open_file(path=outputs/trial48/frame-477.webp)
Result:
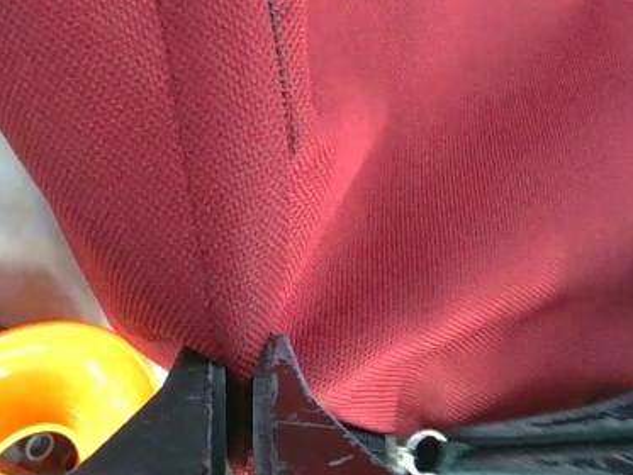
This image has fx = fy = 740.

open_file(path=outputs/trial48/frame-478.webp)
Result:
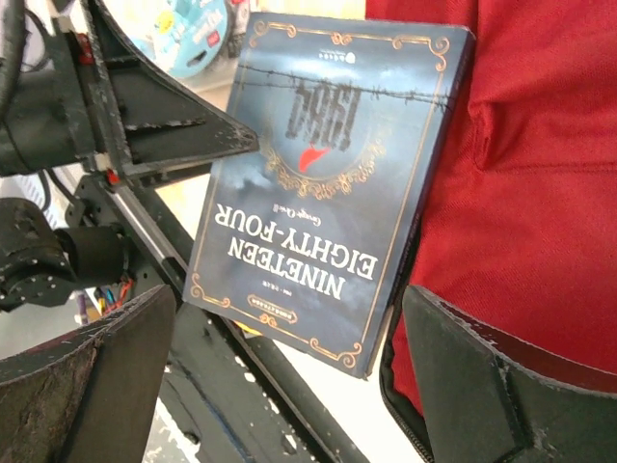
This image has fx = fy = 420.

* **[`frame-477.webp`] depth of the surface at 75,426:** 202 mm
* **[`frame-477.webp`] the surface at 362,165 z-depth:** 198 mm
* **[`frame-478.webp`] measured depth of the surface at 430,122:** 232 mm
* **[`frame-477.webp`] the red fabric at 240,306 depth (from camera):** 124 mm
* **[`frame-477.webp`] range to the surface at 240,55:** 115 mm
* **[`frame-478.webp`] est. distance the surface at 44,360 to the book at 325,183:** 201 mm
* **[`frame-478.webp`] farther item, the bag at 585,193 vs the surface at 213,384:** The surface at 213,384
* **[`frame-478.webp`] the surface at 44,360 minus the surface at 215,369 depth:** -300 mm
